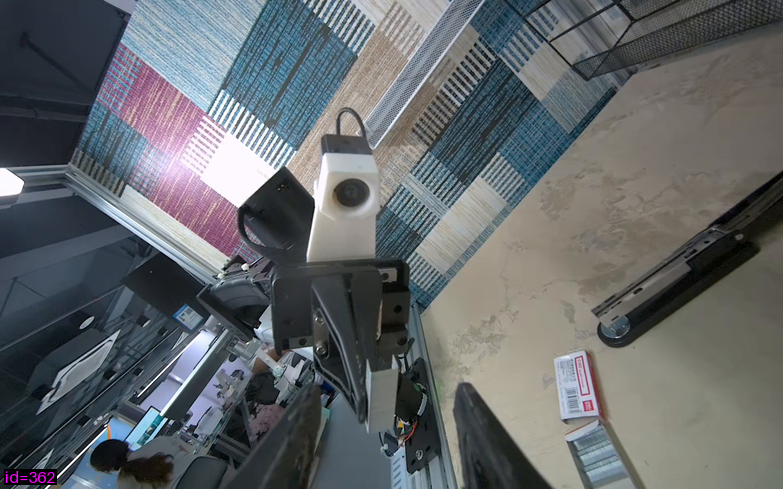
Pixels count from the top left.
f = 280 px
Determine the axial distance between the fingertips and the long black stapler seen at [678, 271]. Roughly 17.0 cm.
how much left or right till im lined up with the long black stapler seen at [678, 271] Maybe 29.6 cm right.
